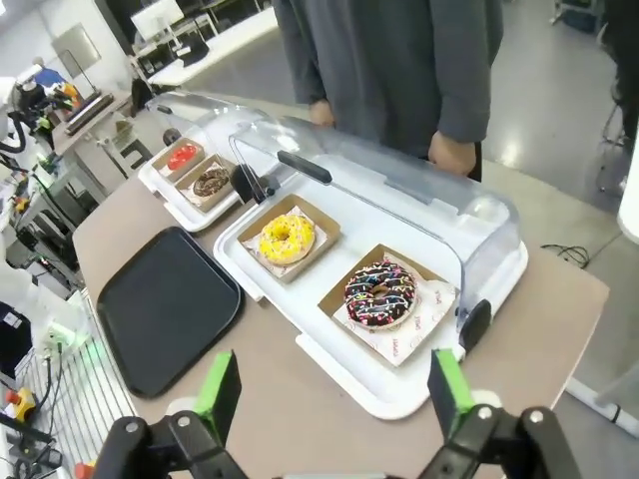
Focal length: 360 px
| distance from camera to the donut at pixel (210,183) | 76.8 cm. |
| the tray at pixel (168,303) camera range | 62.1 cm. |
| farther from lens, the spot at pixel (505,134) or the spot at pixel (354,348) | The spot at pixel (505,134). |
